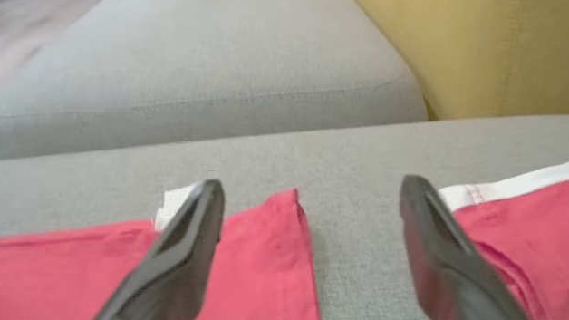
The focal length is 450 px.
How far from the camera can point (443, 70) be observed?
0.56 meters

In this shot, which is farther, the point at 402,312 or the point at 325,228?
the point at 325,228

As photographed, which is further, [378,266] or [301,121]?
[301,121]

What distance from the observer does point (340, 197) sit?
0.866 feet

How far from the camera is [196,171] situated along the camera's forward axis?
0.998 feet

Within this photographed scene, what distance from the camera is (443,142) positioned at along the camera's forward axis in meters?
0.33

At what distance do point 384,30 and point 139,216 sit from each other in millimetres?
652

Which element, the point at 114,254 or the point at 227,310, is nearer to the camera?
the point at 227,310

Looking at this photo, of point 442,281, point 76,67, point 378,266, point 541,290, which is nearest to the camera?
point 442,281

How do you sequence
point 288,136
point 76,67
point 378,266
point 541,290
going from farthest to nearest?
point 76,67 > point 288,136 > point 378,266 > point 541,290

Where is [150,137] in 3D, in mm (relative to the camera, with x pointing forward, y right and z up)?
(512, -150, 26)

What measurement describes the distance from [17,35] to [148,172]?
2.18 m

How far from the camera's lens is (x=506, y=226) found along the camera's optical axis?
187 millimetres

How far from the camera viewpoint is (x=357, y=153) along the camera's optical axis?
319 millimetres

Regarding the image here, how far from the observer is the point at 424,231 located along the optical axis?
0.09m

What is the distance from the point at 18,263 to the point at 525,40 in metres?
0.47

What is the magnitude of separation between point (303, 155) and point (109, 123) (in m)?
0.29

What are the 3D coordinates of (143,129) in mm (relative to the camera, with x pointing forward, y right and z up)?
(512, -158, 35)

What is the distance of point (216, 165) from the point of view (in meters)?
0.31

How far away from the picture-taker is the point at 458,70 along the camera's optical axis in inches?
20.76

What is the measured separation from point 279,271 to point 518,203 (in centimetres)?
11.3

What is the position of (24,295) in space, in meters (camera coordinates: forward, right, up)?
(0.202, -0.115, -0.060)

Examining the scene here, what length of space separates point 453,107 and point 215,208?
0.51m
